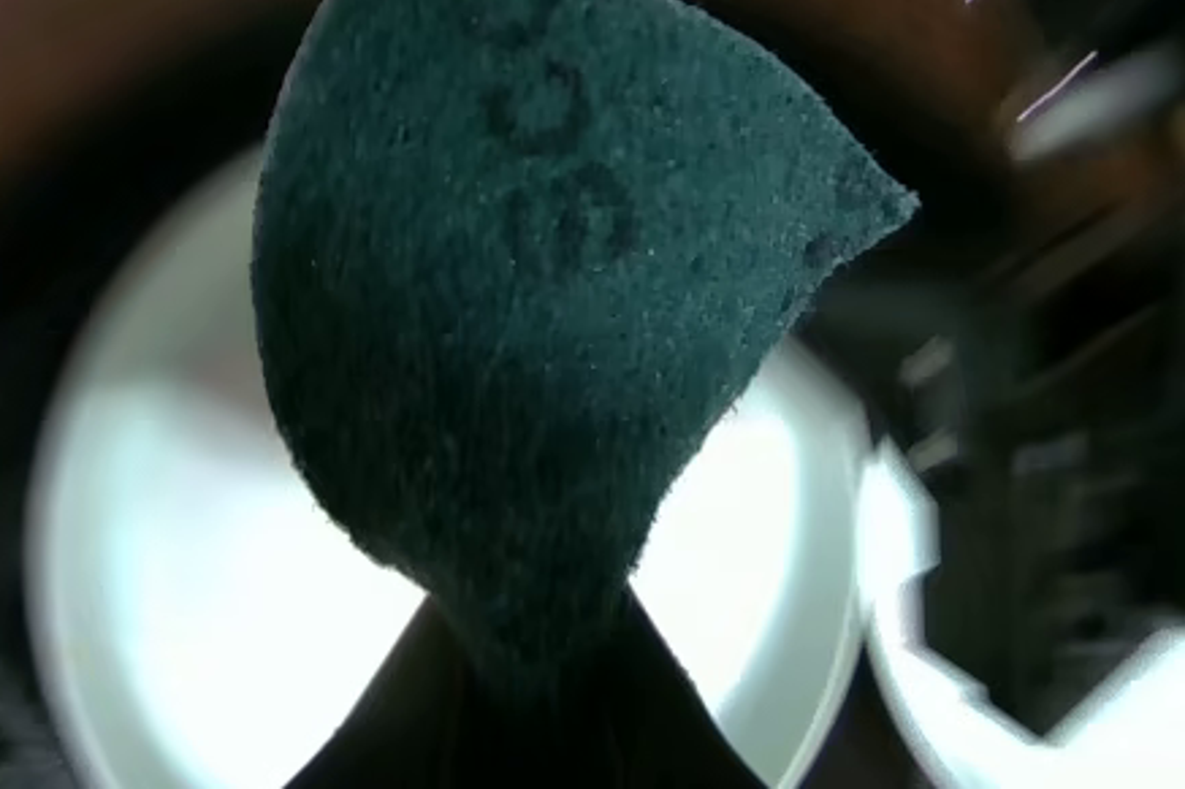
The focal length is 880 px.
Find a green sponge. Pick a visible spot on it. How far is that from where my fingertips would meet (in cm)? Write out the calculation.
Where the fingertips would meet: pixel (522, 613), depth ≈ 9.5 cm
Green sponge: pixel (568, 191), depth ≈ 7.0 cm
Ahead = object depth − fingertip depth = 7.0 − 9.5 = -2.5 cm
Right of the fingertips ≈ 0.4 cm
Down from the fingertips ≈ -4.3 cm
Total distance = √(ahead² + right² + down²) = √((-2.5)² + 0.4² + (-4.3)²) = 5.0 cm
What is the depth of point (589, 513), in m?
0.07
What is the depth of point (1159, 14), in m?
0.12
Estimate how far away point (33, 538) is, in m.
0.18
